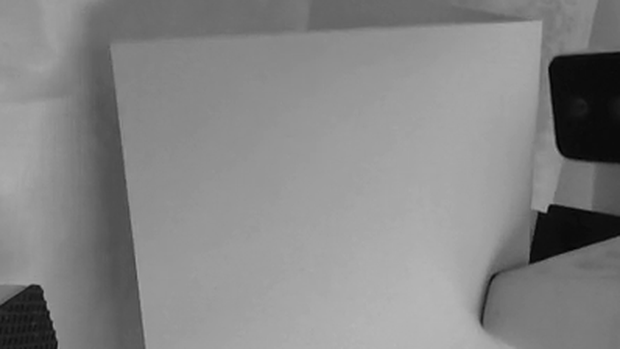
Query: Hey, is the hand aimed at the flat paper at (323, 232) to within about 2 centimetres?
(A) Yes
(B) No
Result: A
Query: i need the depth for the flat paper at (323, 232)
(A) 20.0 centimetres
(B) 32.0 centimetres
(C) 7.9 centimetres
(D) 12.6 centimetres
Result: D
